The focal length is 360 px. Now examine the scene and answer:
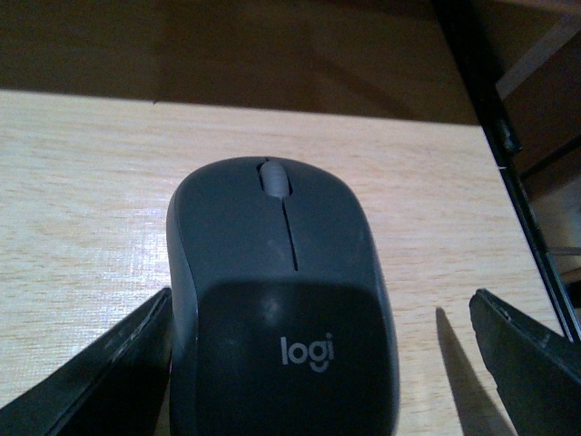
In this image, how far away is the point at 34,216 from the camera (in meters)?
0.109

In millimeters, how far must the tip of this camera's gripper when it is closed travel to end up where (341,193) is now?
33

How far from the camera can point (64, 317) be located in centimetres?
9.9

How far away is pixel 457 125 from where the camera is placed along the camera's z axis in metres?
0.166

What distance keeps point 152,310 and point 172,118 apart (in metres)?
0.078

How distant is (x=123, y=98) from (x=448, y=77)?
15.3cm

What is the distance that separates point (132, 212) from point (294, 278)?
0.207 ft

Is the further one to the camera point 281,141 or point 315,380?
point 281,141

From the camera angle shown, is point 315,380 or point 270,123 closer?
point 315,380

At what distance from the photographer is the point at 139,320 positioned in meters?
0.083

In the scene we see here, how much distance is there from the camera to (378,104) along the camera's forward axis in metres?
0.161

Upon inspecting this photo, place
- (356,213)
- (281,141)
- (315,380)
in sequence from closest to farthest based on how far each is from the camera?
1. (315,380)
2. (356,213)
3. (281,141)

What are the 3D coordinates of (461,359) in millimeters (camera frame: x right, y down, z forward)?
(56, 45, 117)

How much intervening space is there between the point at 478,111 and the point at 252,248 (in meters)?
0.143

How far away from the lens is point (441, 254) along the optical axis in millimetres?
133

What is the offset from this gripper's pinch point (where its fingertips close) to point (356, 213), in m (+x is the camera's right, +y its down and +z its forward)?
(0.011, -0.025, 0.004)

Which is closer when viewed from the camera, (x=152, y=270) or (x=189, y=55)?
(x=152, y=270)

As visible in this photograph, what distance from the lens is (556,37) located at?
0.148m

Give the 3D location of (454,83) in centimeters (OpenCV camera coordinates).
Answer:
(8.2, -7.0, 18.0)

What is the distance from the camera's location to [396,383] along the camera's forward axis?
8.7 centimetres

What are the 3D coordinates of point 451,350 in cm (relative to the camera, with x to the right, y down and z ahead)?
(5.3, 4.2, 11.8)

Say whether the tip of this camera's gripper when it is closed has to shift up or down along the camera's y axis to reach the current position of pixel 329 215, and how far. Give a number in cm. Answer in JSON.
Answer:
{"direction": "up", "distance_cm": 2.4}

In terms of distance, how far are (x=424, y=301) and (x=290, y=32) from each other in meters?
0.135

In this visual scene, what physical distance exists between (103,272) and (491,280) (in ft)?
0.435

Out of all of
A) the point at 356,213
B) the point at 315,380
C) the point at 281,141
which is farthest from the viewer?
the point at 281,141

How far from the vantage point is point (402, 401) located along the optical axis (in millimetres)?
107

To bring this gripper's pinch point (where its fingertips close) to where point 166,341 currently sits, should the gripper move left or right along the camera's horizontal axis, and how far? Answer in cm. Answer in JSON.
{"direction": "left", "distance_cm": 4.0}
